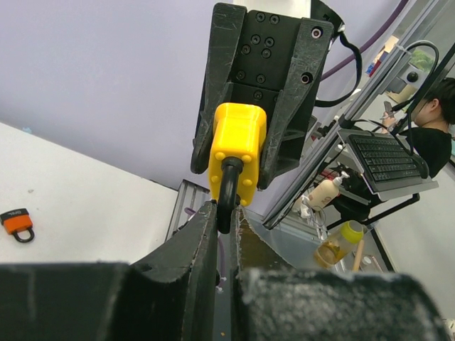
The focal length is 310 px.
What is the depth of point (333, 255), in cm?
94.2
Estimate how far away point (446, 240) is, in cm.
219.4
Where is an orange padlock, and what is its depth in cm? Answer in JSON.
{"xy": [16, 222], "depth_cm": 58.8}
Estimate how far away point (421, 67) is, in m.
0.653
